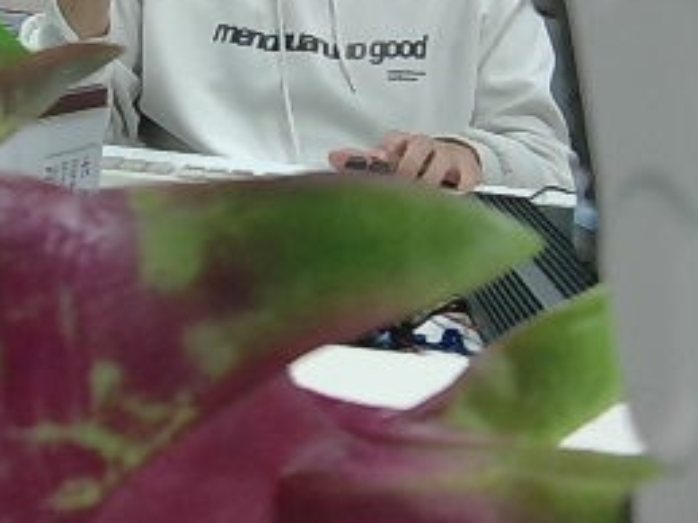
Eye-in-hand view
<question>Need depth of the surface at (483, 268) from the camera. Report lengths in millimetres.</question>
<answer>Maybe 137 mm.</answer>
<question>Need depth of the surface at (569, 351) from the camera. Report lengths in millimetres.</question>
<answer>Maybe 169 mm.</answer>
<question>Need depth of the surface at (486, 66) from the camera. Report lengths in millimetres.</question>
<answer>Maybe 1234 mm.</answer>
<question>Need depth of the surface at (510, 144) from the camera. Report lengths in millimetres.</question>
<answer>Maybe 1134 mm.</answer>
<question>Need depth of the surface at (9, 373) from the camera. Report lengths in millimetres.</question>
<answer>Maybe 109 mm.</answer>
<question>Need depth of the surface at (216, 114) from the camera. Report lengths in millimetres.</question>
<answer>Maybe 1196 mm.</answer>
